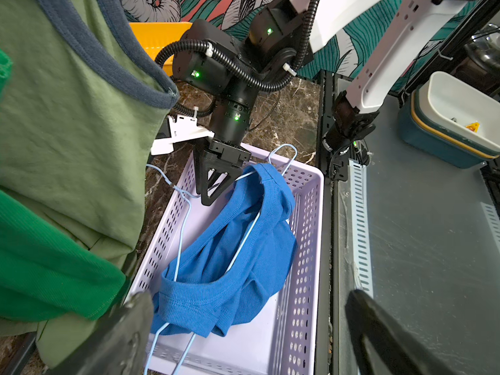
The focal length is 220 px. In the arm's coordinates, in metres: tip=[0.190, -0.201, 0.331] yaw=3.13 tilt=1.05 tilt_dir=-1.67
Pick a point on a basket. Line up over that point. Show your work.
Basket: pixel (266, 348)
Where the gripper would land: (218, 319)
Error right in the picture ≈ 0.081 m
Error up in the picture ≈ -0.036 m
Picture right, in the arm's axes = (cos(yaw), sin(yaw)) = (cos(3.13), sin(3.13)) = (-1.000, 0.012)
Picture up, in the arm's axes = (-sin(yaw), cos(yaw)) = (-0.012, -1.000)
Move = error right × picture right + error up × picture up = 0.081 × (-1.000, 0.012) + (-0.036) × (-0.012, -1.000) = (-0.081, 0.037) m
New position = tip + move = (0.190, -0.201) + (-0.081, 0.037) = (0.109, -0.164) m
Length of the move = √((-0.081)² + 0.037²) = 0.089 m
Lined up before moving (within 0.02 m)? 0.089 ≥ 0.02, so no
